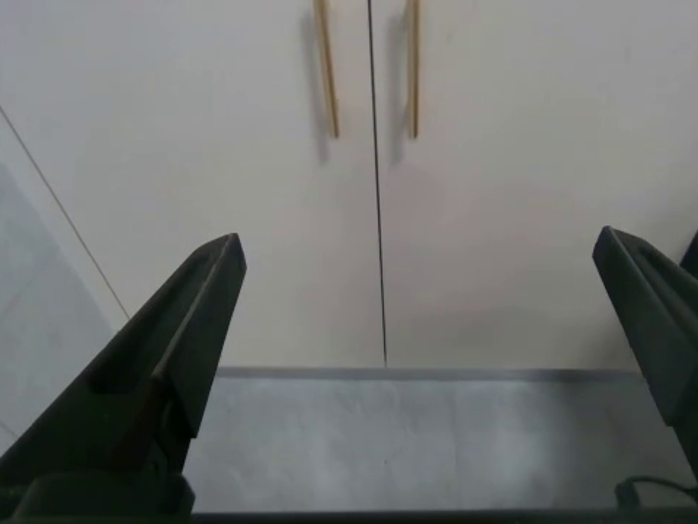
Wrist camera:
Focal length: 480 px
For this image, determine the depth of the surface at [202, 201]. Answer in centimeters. 57.0 centimeters
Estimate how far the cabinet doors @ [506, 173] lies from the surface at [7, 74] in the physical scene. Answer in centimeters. 51.5 centimeters
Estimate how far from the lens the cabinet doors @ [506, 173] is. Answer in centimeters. 50.7 centimeters
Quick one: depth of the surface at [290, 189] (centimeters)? 54.7 centimeters
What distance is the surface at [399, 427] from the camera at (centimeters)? 81.7 centimeters
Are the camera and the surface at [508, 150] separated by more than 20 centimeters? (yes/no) Yes
